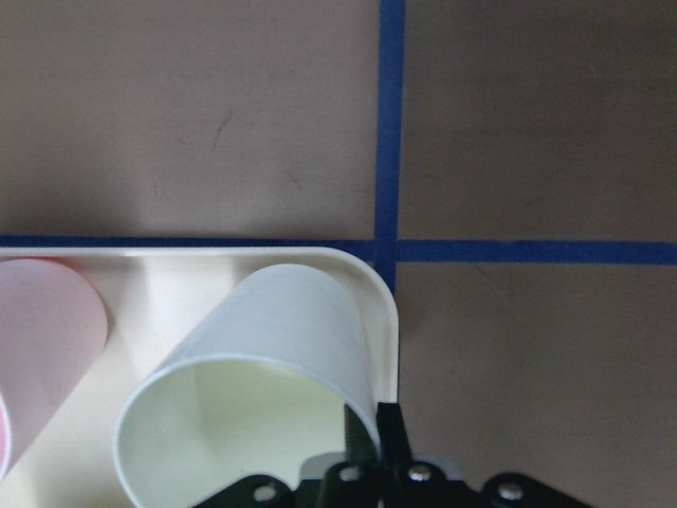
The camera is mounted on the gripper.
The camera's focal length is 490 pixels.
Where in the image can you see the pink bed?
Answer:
Not in frame
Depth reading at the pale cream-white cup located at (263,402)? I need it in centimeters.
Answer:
18.9cm
